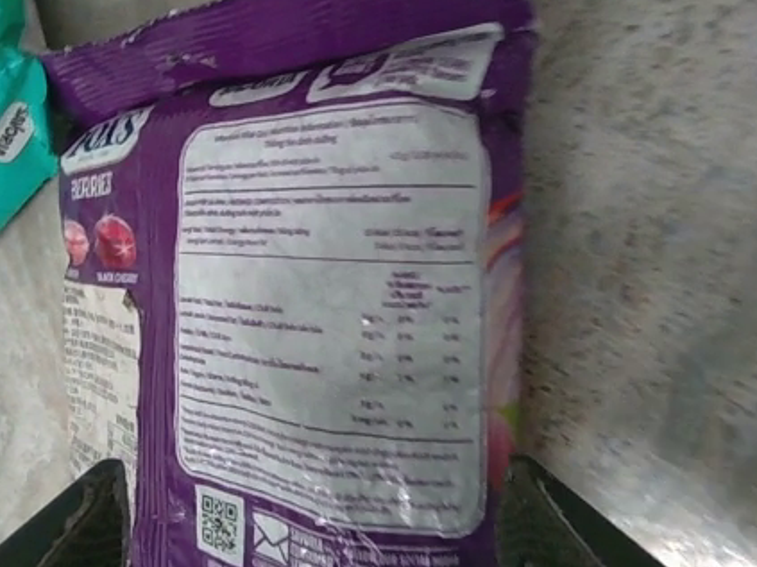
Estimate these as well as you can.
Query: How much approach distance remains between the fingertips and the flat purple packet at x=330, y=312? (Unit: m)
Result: Around 0.015 m
